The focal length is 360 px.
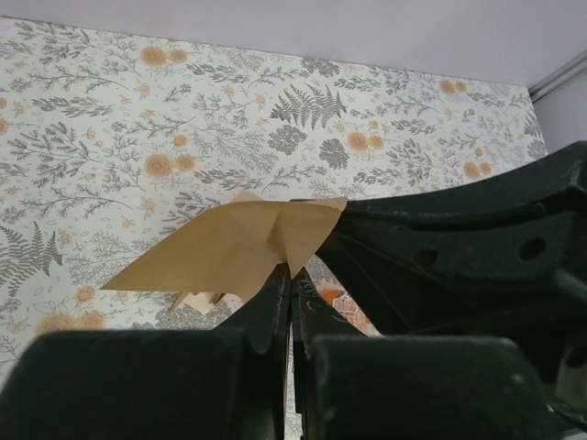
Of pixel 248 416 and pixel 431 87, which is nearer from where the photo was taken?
pixel 248 416

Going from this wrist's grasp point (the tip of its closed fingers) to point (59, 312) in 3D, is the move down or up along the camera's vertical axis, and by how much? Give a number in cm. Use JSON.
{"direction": "down", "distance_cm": 9.6}

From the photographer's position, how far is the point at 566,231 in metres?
0.09

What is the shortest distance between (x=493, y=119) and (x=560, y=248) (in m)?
0.86

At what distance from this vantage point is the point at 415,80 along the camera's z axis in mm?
771

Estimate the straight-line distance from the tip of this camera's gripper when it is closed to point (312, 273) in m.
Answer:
0.43

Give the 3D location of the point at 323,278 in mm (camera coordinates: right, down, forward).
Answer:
(46, 89, 579)

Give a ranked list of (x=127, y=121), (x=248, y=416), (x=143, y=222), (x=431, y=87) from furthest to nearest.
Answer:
1. (x=431, y=87)
2. (x=127, y=121)
3. (x=143, y=222)
4. (x=248, y=416)

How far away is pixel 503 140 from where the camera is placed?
801mm

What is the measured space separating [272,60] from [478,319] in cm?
66.2

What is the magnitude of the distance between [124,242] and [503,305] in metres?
0.50

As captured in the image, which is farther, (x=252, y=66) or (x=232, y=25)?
(x=252, y=66)

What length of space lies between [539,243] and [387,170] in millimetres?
608

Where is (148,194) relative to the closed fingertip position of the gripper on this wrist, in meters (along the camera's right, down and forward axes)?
(-0.218, -0.062, 0.385)

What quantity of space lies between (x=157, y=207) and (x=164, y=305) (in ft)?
0.48

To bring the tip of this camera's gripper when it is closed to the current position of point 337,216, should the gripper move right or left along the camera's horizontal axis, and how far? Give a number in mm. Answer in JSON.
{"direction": "right", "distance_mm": 20}

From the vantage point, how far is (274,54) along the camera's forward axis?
0.68m

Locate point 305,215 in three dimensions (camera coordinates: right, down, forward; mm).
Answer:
(5, -3, 150)

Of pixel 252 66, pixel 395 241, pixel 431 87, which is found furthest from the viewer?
pixel 431 87

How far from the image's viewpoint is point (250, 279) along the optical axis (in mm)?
149

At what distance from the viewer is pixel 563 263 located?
0.08 meters

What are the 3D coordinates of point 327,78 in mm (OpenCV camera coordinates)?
(65, -285, 700)

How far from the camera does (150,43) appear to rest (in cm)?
60.7

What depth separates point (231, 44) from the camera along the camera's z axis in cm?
64.9

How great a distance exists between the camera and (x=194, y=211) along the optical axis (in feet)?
1.80

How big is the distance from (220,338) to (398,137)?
28.79 inches

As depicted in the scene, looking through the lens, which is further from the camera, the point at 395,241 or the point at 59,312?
the point at 59,312
